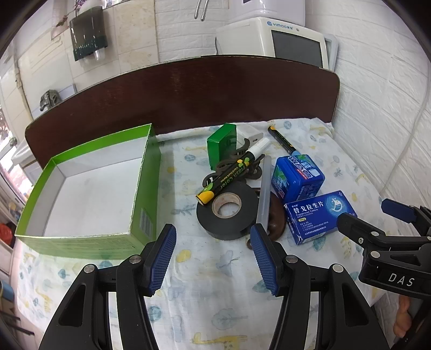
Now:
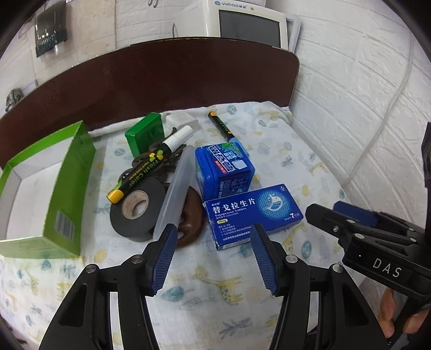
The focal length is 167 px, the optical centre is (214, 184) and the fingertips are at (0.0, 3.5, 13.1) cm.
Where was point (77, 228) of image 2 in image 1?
[154, 229]
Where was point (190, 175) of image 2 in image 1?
[270, 181]
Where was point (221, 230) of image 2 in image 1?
[302, 227]
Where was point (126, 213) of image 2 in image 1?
[216, 213]
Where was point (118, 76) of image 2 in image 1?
[187, 85]
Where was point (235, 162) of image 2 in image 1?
[311, 170]
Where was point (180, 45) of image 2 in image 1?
[245, 62]
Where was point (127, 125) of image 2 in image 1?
[194, 133]
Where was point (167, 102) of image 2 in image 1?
[226, 114]
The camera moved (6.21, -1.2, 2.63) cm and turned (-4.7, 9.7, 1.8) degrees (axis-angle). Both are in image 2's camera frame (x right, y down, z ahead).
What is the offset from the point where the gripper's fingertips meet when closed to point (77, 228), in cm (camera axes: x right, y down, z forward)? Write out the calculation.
Match in image 1: (154, 229)
Lens distortion: too large to triangulate
Depth by eye ≈ 13.8 cm
Right of the camera ≈ -15.6 cm
Down from the camera ≈ 5.1 cm
From the fingertips = (right, down, depth) − fingertips = (-15.6, 5.1, 13.8) − (0.0, 3.5, 13.1) = (-15.6, 1.6, 0.7) cm
Between the fingers? no
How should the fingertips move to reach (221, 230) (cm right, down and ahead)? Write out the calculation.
Match in image 1: (302, 227)
Lens distortion: too large to triangulate
Depth by eye ≈ 14.8 cm
Right of the camera = (x − centre x) × depth ÷ focal length = (221 − 214) × 14.8 ÷ 167 = 0.6 cm
Down from the camera = (y − centre y) × depth ÷ focal length = (230 − 184) × 14.8 ÷ 167 = 4.1 cm
From the fingertips = (right, down, depth) − fingertips = (0.6, 4.1, 14.8) − (0.0, 3.5, 13.1) = (0.6, 0.6, 1.7) cm
Between the fingers? maybe
